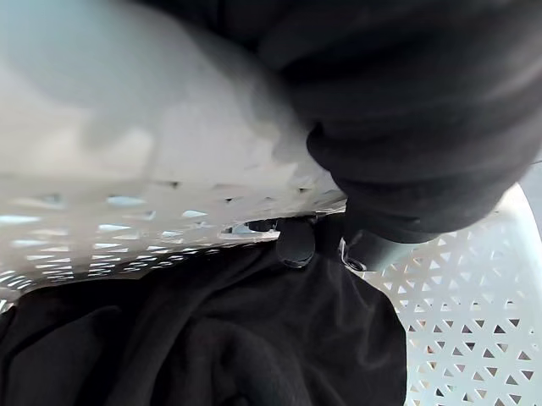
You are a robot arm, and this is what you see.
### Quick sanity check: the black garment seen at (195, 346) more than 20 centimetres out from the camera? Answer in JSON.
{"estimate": false}

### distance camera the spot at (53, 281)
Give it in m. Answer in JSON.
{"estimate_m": 0.126}

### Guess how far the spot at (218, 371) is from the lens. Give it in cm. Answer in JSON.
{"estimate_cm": 10.6}

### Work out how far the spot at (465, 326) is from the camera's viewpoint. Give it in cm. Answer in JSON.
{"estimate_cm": 16.5}

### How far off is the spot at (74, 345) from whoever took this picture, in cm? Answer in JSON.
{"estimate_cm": 11.0}

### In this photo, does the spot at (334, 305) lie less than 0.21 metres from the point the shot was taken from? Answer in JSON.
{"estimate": true}

